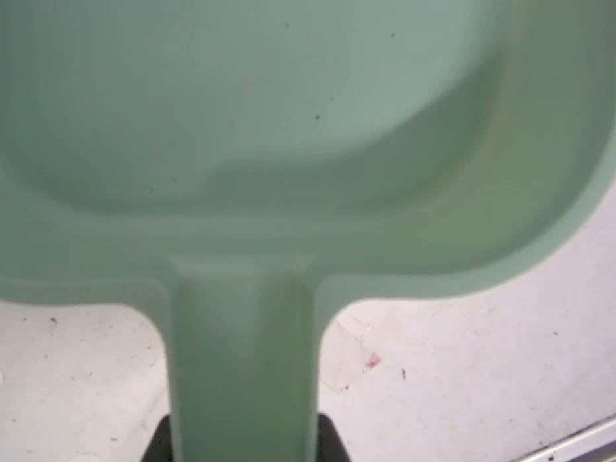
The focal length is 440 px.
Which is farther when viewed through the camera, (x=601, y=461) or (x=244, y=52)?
(x=601, y=461)

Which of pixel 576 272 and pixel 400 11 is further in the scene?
pixel 576 272

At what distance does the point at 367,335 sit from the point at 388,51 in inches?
3.31

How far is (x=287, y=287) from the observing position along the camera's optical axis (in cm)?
8.0

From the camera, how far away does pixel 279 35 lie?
0.098 meters

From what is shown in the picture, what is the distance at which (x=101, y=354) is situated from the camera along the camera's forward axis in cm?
13.9

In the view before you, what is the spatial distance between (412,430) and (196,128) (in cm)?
12.6

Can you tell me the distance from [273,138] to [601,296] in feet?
0.391

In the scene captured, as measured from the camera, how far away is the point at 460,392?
16.4cm

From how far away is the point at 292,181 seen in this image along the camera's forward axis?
0.342 ft

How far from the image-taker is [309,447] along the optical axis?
0.267 feet

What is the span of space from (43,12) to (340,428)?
14.9cm

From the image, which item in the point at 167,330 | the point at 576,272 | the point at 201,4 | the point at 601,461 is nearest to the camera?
the point at 167,330

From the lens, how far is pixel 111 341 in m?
0.137

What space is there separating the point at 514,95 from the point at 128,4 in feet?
0.288

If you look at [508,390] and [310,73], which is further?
[508,390]

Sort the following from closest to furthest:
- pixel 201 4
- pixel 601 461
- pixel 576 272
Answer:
pixel 201 4 → pixel 576 272 → pixel 601 461

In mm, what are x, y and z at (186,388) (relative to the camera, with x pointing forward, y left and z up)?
(77, 21, -25)

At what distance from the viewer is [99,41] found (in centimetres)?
9.2

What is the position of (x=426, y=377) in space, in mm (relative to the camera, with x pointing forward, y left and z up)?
(160, -38, -45)

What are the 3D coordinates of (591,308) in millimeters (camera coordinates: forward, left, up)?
(158, -88, -22)

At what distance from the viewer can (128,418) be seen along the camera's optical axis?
0.149 m

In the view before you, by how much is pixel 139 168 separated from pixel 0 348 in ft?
0.271
